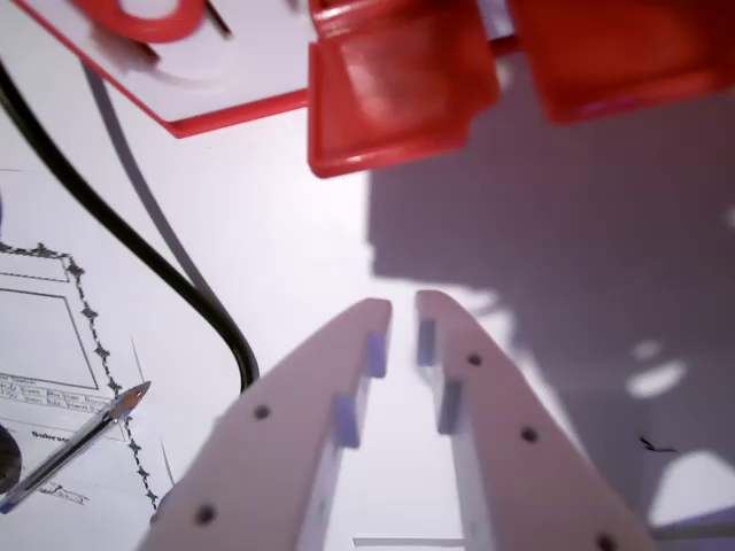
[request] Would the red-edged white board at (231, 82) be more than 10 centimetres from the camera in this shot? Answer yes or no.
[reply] No
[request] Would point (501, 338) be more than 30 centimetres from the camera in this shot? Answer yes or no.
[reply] No
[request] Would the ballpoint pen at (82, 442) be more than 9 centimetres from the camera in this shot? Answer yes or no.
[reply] Yes
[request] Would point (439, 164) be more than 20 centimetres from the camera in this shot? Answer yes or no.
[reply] No
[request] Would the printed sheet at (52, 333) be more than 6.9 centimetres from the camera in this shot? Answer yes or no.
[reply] Yes
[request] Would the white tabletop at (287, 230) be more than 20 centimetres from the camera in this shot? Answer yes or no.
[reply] No
